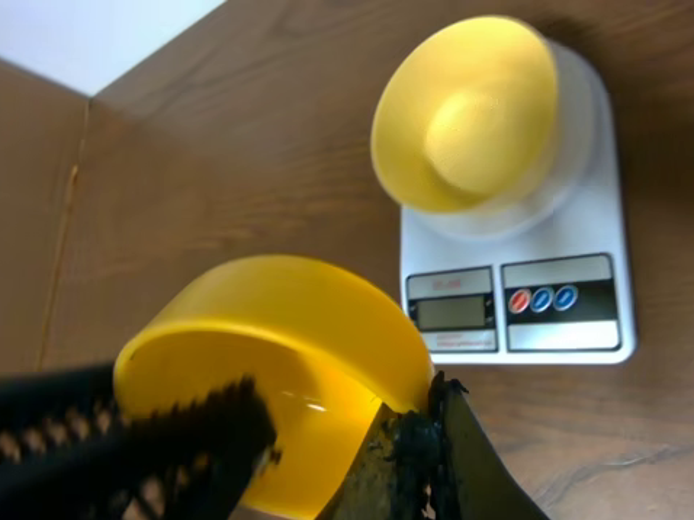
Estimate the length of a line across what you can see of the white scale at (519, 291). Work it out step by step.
Actual size ≈ 14.9 cm
Edge pixels: (402, 219), (620, 199)
Size in the image = √((620 − 402)² + (219 − 199)²) = 219 px
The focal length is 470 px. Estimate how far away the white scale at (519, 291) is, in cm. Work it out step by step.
Depth = focal length × actual size / size in the image = 470 × 14.9 / 219 = 32.0 cm
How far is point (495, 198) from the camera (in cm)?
24.8
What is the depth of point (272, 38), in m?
0.541
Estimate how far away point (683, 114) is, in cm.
27.8
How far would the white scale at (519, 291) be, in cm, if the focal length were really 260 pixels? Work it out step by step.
Depth = focal length × actual size / size in the image = 260 × 14.9 / 219 = 17.7 cm
